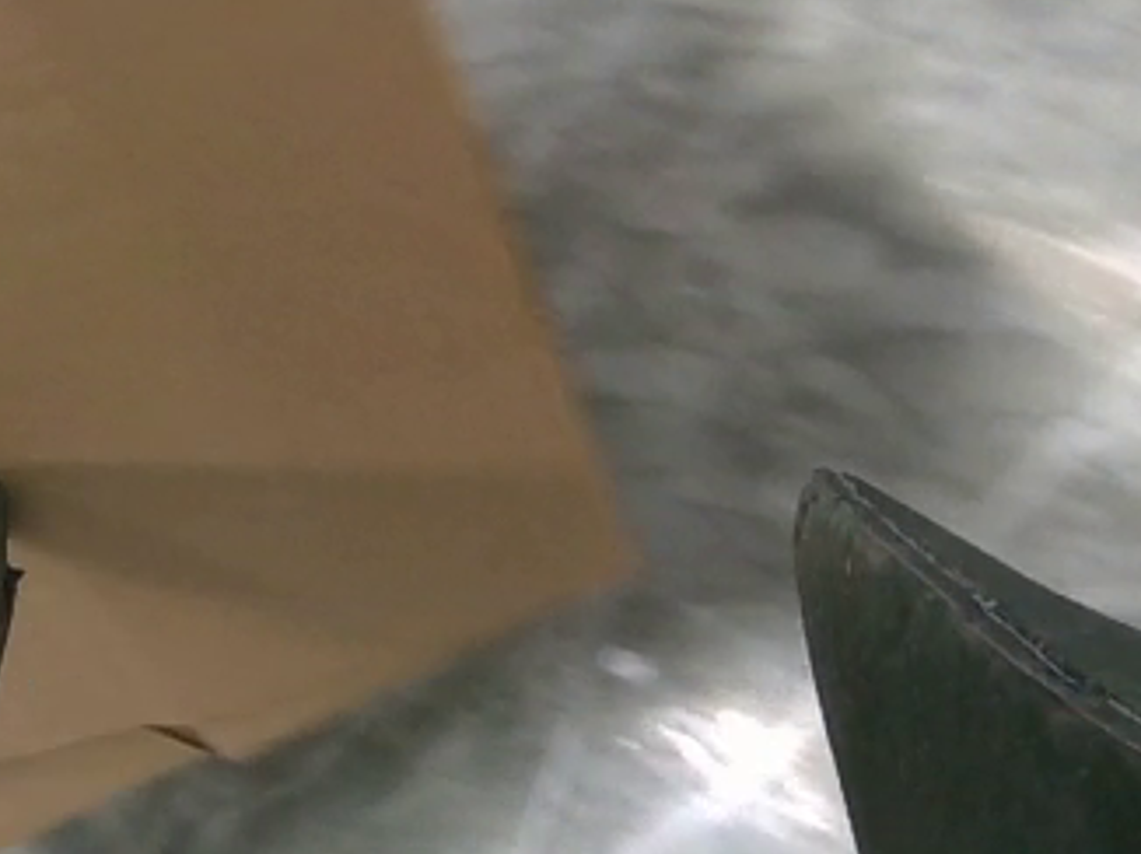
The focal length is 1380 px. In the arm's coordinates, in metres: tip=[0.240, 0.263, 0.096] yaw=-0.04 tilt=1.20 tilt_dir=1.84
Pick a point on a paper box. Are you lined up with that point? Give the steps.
Paper box: pixel (64, 176)
Going straight down, the gripper lands at: (401, 507)
Gap right in the picture ≈ -0.004 m
Gap up in the picture ≈ 0.027 m
Picture right, in the arm's axes = (cos(yaw), sin(yaw)) = (cos(-0.04), sin(-0.04)) = (0.999, -0.040)
Picture up, in the arm's axes = (-sin(yaw), cos(yaw)) = (0.040, 0.999)
Move = gap right × picture right + gap up × picture up = -0.004 × (0.999, -0.040) + 0.027 × (0.040, 0.999) = (-0.003, 0.027) m
Target = tip + move = (0.240, 0.263) + (-0.003, 0.027) = (0.237, 0.290) m
Length of the move = √((-0.003)² + 0.027²) = 0.027 m
Lined up (within 0.02 m)? 0.027 ≥ 0.02, so no
